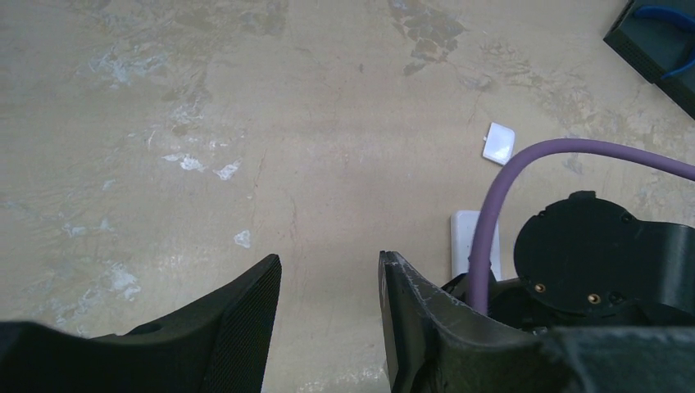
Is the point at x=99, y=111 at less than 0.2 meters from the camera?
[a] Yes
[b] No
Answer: [b] No
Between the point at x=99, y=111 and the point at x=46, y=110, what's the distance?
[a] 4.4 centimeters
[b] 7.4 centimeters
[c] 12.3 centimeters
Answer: [a] 4.4 centimeters
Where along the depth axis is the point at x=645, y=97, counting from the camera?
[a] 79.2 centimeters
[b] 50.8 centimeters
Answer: [b] 50.8 centimeters
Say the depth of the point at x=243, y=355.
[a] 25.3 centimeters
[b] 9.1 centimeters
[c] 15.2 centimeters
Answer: [b] 9.1 centimeters
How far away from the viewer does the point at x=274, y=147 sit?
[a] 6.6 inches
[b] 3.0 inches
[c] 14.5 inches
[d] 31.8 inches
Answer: [c] 14.5 inches
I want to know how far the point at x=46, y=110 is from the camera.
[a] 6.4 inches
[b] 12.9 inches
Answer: [b] 12.9 inches
